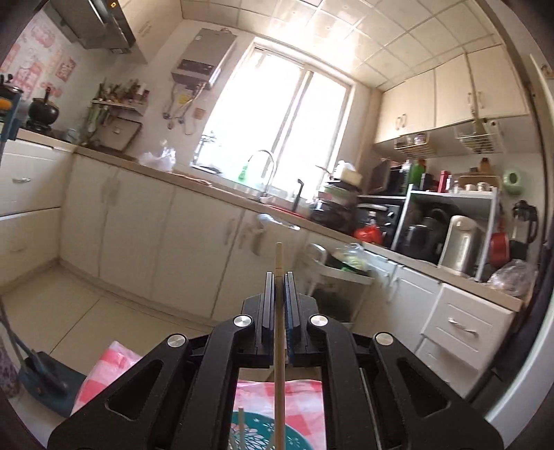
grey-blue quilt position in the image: No grey-blue quilt in view
